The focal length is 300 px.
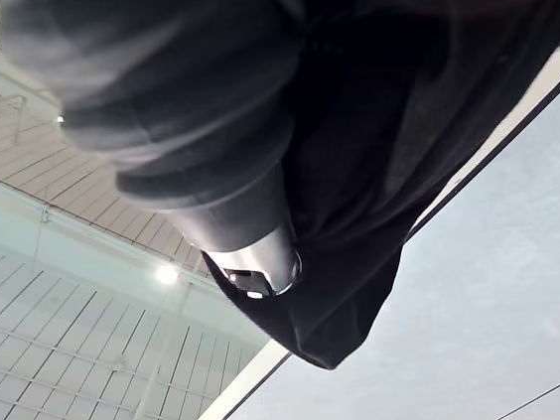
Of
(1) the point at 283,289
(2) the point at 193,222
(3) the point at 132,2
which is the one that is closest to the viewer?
(3) the point at 132,2

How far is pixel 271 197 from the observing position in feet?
0.205

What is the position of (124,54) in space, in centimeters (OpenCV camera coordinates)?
(-2.1, -2.1, 4.0)

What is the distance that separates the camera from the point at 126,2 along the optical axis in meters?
0.037

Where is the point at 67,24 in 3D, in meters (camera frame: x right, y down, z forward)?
(-0.026, -0.023, 0.037)

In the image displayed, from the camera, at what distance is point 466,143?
73 mm

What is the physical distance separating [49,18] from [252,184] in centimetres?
3.6

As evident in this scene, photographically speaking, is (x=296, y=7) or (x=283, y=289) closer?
(x=296, y=7)

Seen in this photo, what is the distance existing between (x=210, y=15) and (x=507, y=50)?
6.4 centimetres

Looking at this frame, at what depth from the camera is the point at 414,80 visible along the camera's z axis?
0.066 m

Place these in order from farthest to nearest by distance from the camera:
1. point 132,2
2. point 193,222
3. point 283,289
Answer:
point 283,289, point 193,222, point 132,2

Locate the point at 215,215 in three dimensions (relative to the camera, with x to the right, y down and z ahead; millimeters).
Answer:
(-13, 1, 60)

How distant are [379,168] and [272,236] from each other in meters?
0.033

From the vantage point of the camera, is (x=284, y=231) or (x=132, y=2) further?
(x=284, y=231)

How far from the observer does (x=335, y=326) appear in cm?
11.7

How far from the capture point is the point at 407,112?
2.72 inches

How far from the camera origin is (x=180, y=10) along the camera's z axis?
1.53 inches

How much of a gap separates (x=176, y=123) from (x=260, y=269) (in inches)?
1.75

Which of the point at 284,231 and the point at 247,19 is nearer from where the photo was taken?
the point at 247,19

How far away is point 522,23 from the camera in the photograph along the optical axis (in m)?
0.063

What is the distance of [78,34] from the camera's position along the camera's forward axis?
3.8 centimetres

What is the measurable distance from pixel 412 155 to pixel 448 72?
0.019m
